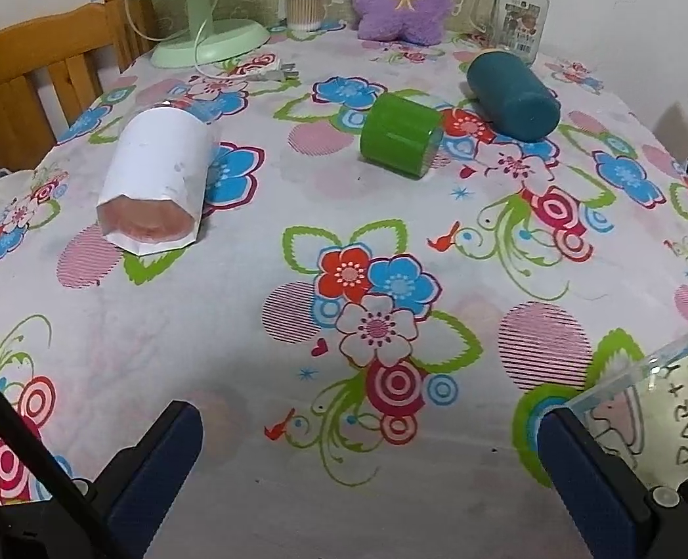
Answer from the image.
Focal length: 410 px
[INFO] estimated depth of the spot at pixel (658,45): 50.9 cm
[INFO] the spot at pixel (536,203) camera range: 27.2 cm
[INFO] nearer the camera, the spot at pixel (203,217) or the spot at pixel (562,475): The spot at pixel (562,475)
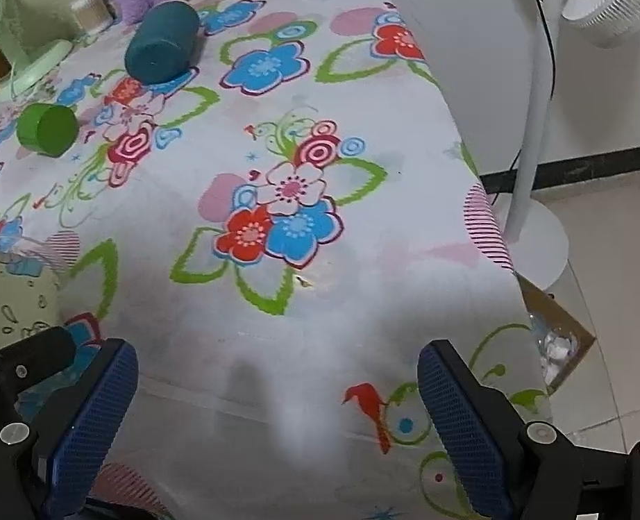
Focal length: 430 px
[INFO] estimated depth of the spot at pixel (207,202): 25.3 cm
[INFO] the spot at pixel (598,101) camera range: 83.0 cm
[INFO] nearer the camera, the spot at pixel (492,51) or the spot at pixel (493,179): The spot at pixel (492,51)
